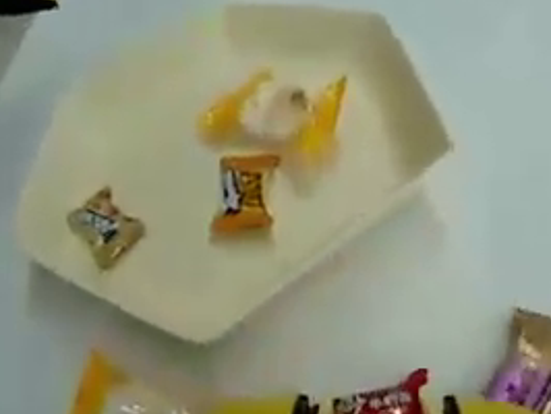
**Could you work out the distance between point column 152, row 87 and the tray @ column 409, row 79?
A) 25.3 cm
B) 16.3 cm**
B

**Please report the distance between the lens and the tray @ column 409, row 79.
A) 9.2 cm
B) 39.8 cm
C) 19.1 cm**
C

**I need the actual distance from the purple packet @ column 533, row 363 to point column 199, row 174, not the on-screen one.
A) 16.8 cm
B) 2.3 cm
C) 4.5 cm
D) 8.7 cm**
A

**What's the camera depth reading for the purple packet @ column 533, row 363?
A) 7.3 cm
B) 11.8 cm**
B

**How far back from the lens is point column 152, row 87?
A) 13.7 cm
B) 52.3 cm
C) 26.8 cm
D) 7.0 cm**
C

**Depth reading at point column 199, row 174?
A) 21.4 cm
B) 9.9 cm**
A

